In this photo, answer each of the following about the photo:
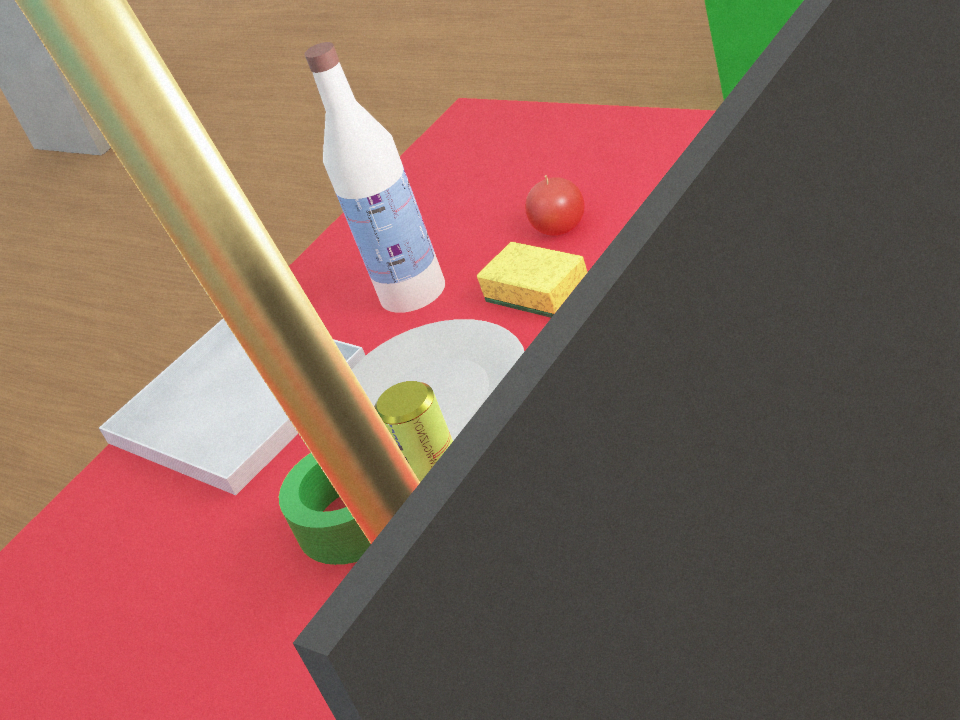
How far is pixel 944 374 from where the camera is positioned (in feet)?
4.000

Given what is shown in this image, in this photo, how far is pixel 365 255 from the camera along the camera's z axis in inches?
56.66

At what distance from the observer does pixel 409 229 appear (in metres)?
1.419

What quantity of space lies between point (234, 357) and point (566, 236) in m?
0.392

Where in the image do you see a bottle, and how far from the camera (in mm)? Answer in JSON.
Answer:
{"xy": [374, 193], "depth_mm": 1380}

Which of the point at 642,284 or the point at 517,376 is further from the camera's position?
the point at 642,284

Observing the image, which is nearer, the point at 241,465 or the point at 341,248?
the point at 241,465

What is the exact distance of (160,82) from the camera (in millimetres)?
755

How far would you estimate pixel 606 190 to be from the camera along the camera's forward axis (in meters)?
1.549

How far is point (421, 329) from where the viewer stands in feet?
4.598

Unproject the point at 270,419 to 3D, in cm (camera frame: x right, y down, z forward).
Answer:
(-21.5, 6.1, 138.3)

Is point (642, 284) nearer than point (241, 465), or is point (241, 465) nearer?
point (642, 284)

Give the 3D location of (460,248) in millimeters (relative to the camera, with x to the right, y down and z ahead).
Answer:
(-22, -128, 1541)

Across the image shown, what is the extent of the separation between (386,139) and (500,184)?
0.920 ft

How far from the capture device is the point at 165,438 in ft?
4.625

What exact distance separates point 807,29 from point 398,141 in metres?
2.784

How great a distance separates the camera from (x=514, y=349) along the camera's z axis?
133.2 centimetres

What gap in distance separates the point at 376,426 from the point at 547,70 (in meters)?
2.912
